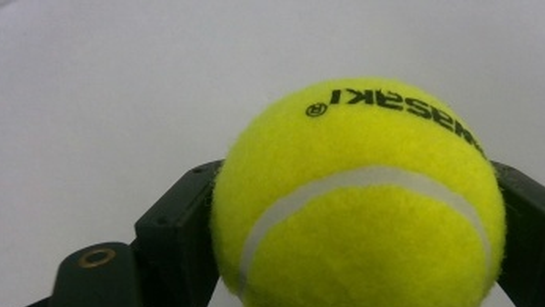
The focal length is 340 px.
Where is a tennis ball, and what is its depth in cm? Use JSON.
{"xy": [358, 219], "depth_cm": 6.0}
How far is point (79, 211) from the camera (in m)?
0.175
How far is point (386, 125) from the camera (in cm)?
6.4
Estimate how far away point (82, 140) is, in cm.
18.4
